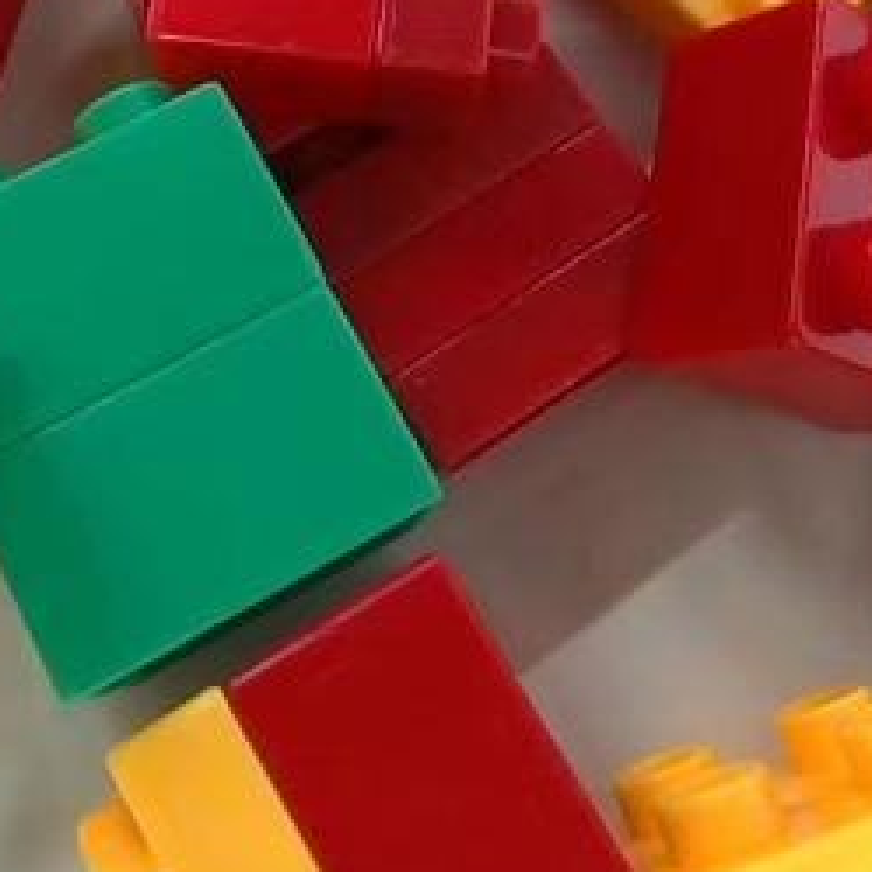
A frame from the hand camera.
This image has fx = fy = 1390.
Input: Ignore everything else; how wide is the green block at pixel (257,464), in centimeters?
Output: Looks like 1.9 cm.
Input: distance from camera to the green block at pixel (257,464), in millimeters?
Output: Looks like 102 mm.
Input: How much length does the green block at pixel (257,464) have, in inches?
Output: 1.2 in, roughly.
